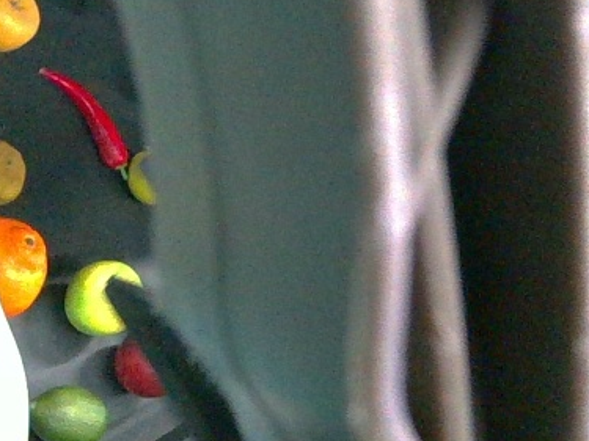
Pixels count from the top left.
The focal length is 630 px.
Could you estimate how far the spot at pixel column 76, row 157 is from the camera? Tell me briefly.
Estimated at 74.8 centimeters.
what depth is the spot at pixel column 5, row 234 at
Tell me briefly.
53.5 centimeters or so.
Quick one: depth of the spot at pixel column 44, row 374? Tell me briefly.
Around 61.9 centimeters.
From the viewpoint of this shot, is the spot at pixel column 123, row 374 under 40 centimeters away? Yes or no?
No.
Quick check: how far is the spot at pixel column 5, row 234 from the spot at pixel column 123, row 374? Answer in a sentence.
It comes to 21.3 centimeters.
What's the z-distance of the spot at pixel column 93, row 151 from the camera? Tell me briefly.
77.8 centimeters from the camera.
does the spot at pixel column 85, row 302 exceed 35 centimeters in distance from the camera
Yes or no?
Yes.
Where along the depth axis is the spot at pixel column 110, row 402, counting from the camera? Tell me briefly.
67.0 centimeters.
